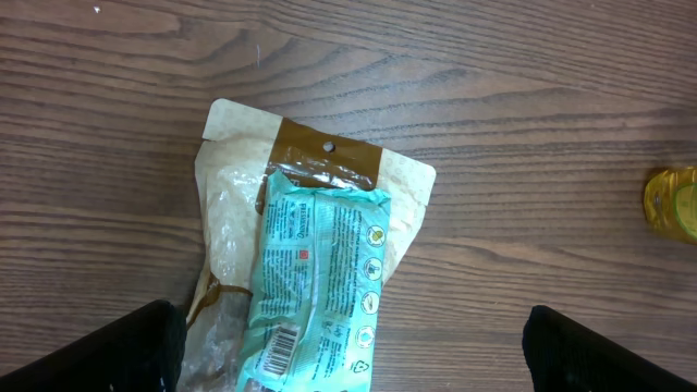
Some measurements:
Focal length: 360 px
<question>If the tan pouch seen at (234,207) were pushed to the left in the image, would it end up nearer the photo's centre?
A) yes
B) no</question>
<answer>B)</answer>
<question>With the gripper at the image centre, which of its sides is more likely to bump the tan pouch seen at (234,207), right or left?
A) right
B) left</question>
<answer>B)</answer>
